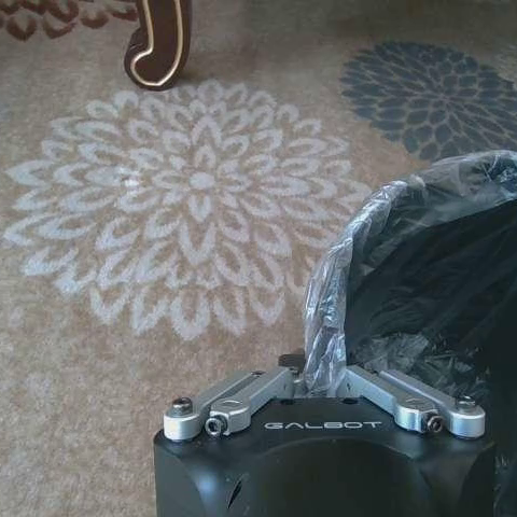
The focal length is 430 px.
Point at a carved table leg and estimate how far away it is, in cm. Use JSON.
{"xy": [159, 45], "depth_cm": 59.5}
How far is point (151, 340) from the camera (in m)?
0.422
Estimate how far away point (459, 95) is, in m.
0.770
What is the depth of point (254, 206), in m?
0.543
